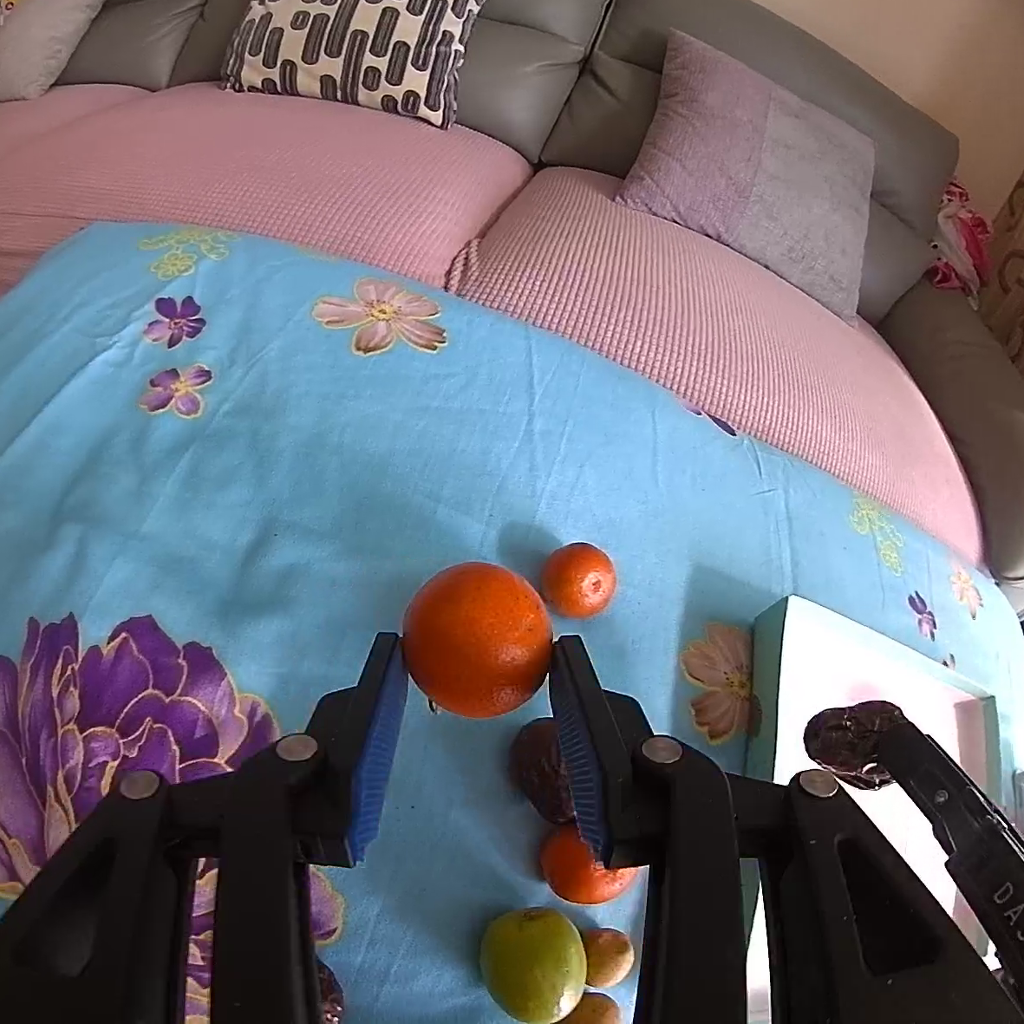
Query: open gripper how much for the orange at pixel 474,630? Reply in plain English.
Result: Edge to edge, the orange at pixel 474,630 spans 3.3 cm.
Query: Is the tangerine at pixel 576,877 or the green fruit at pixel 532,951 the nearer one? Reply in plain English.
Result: Comparing the tangerine at pixel 576,877 and the green fruit at pixel 532,951, the smaller distance from the camera belongs to the green fruit.
